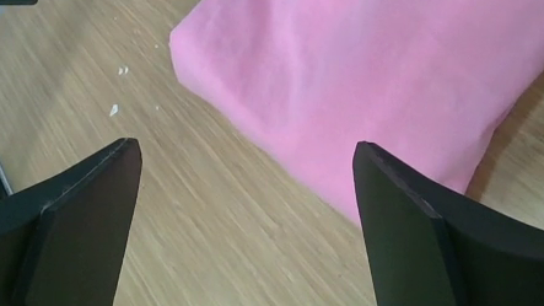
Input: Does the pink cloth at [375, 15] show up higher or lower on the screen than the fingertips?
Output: Higher
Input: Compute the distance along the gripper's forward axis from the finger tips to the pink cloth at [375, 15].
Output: Approximately 12.3 centimetres
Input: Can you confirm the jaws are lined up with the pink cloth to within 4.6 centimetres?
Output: No
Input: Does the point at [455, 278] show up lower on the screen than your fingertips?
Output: Yes
